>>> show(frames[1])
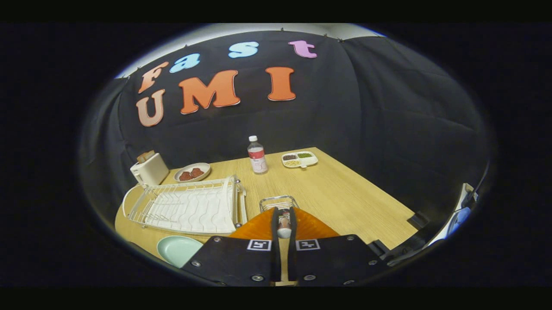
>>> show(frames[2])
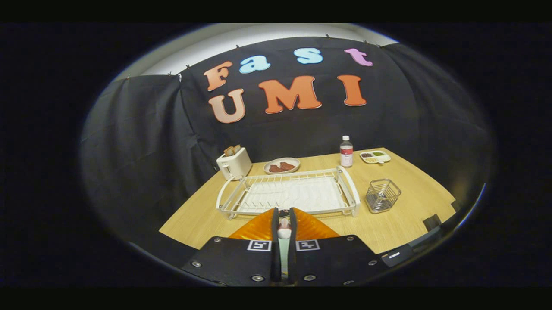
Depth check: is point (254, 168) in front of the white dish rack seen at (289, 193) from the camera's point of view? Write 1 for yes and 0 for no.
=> 0
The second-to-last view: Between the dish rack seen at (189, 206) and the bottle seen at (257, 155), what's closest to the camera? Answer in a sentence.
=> Out of the dish rack seen at (189, 206) and the bottle seen at (257, 155), closest to the camera is the dish rack.
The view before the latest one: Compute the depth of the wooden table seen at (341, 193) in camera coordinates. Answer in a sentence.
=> The z-distance from the camera to the wooden table seen at (341, 193) is 415 millimeters.
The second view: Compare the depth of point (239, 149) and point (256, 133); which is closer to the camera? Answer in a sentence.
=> Measured from the camera, the closer of point (239, 149) and point (256, 133) is point (239, 149).
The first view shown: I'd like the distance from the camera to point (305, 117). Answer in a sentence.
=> The estimated depth of point (305, 117) from the camera is 753 millimeters.
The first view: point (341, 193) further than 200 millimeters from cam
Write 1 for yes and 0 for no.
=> 1
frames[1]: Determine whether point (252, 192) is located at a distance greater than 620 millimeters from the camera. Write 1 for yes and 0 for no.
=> 0
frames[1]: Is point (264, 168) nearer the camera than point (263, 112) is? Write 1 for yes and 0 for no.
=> 1
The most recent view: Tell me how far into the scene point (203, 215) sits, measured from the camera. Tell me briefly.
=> From the lens, point (203, 215) is about 481 millimeters away.
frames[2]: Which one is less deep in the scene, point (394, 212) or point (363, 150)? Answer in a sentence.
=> Comparing how far point (394, 212) and point (363, 150) are from the camera, the nearer is point (394, 212).
